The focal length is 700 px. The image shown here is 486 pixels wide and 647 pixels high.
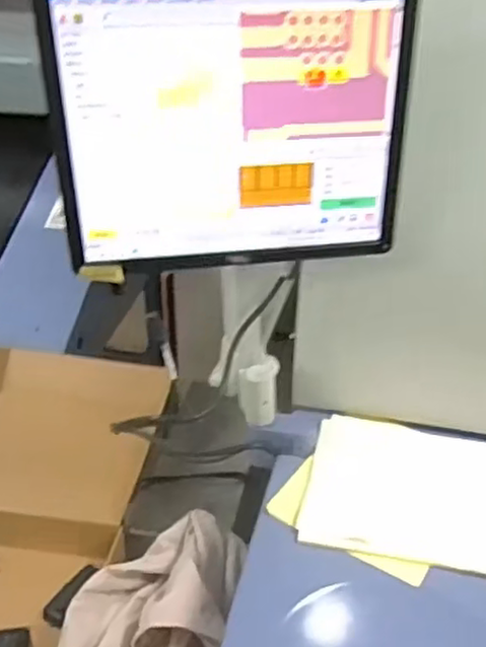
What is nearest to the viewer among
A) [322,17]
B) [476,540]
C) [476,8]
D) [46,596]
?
[322,17]

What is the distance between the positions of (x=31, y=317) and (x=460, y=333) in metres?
0.869

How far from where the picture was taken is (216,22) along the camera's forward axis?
2.231ft

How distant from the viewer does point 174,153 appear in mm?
738

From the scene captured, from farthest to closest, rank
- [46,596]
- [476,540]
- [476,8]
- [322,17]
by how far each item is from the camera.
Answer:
1. [46,596]
2. [476,8]
3. [476,540]
4. [322,17]

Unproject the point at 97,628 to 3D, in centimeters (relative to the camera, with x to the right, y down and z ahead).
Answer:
(-19.0, 39.9, 90.3)

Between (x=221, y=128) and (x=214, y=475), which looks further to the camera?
(x=214, y=475)

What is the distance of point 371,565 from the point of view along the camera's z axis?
0.787 metres

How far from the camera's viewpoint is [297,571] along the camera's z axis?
0.767 m

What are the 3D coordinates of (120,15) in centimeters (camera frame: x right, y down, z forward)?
(-11.6, -29.2, 66.7)

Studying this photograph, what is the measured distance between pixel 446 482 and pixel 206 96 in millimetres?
571

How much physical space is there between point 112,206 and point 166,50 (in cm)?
17.1

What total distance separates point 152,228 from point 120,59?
0.577ft

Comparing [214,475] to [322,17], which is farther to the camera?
[214,475]

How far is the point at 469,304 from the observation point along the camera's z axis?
99.2 centimetres

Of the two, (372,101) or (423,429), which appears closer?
(372,101)

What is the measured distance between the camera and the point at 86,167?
0.733 m

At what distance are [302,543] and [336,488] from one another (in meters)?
0.102

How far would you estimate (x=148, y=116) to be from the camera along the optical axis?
717 millimetres

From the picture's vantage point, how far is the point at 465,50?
37.71 inches

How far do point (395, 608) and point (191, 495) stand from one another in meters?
0.853

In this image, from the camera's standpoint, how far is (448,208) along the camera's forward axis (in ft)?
3.173

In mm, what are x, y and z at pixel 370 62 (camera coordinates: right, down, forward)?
(131, -267, 717)
